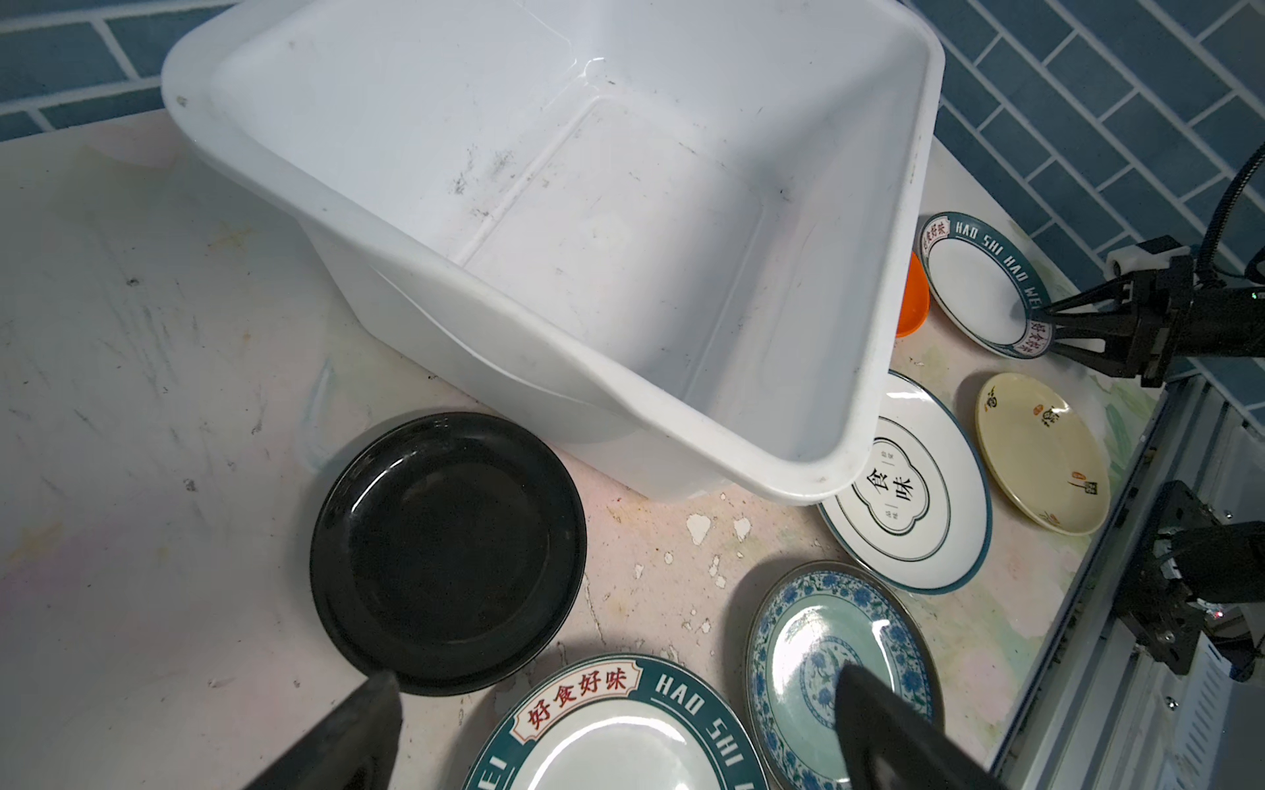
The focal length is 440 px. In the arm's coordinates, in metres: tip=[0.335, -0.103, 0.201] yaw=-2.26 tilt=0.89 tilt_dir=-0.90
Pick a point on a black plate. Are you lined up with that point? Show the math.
Black plate: at (450, 522)
Where the gripper would land if lowered straight down: (533, 656)
Error right in the image: about -0.054 m
Error up in the image: about 0.068 m
Image right, in the arm's axes = (cos(yaw), sin(yaw)) = (cos(-2.26), sin(-2.26)) = (-0.636, -0.772)
Image up, in the arm's axes = (-sin(yaw), cos(yaw)) = (0.772, -0.636)
Move = error right * image right + error up * image up = -0.054 * (-0.636, -0.772) + 0.068 * (0.772, -0.636) = (0.087, -0.002) m
Goal = tip + move = (0.335, -0.103) + (0.087, -0.002) = (0.422, -0.105) m
Length of the move = sqrt(0.087^2 + (-0.002)^2) = 0.087 m
Lined up (within 0.02 m)? 0.087 >= 0.02, so no
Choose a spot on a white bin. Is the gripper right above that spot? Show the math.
White bin: at (603, 199)
Where the gripper would land if lowered straight down: (533, 656)
Error right in the image: about 0.039 m
Error up in the image: about 0.339 m
Image right, in the arm's axes = (cos(yaw), sin(yaw)) = (cos(-2.26), sin(-2.26)) = (-0.636, -0.772)
Image up, in the arm's axes = (-sin(yaw), cos(yaw)) = (0.772, -0.636)
Move = error right * image right + error up * image up = 0.039 * (-0.636, -0.772) + 0.339 * (0.772, -0.636) = (0.237, -0.246) m
Goal = tip + move = (0.335, -0.103) + (0.237, -0.246) = (0.572, -0.349) m
Length of the move = sqrt(0.237^2 + (-0.246)^2) = 0.342 m
Lined up (within 0.02 m)? 0.342 >= 0.02, so no
